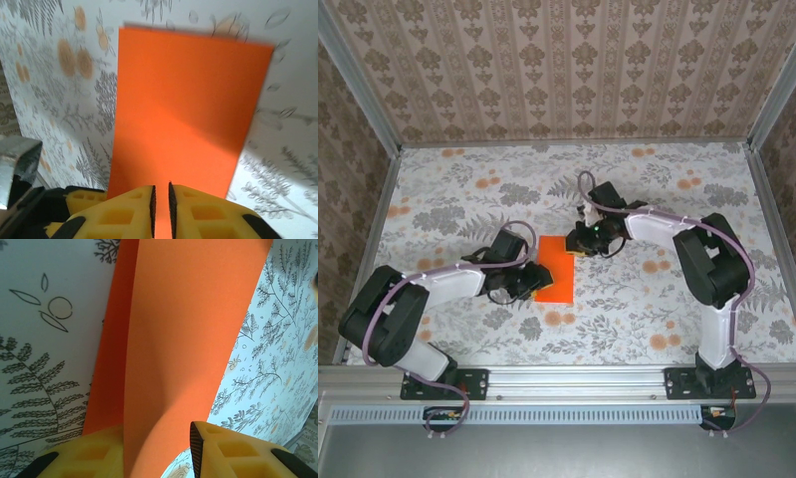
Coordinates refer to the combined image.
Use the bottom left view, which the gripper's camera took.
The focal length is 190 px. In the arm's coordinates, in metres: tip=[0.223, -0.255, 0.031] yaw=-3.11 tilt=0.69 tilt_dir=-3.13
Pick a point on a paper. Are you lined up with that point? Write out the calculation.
Paper: pixel (179, 328)
Going straight down, the gripper lands at: (151, 418)
Gap right in the picture ≈ 0.021 m
Gap up in the picture ≈ 0.042 m
Picture right, in the arm's axes = (cos(yaw), sin(yaw)) = (cos(-3.11), sin(-3.11)) = (-1.000, -0.032)
Picture up, in the arm's axes = (-sin(yaw), cos(yaw)) = (0.032, -1.000)
Move = gap right × picture right + gap up × picture up = 0.021 × (-1.000, -0.032) + 0.042 × (0.032, -1.000) = (-0.020, -0.043) m
Goal = tip + move = (0.223, -0.255) + (-0.020, -0.043) = (0.203, -0.298) m
Distance to move = √((-0.020)² + (-0.043)²) = 0.047 m
Lined up (within 0.02 m)? 0.047 ≥ 0.02, so no
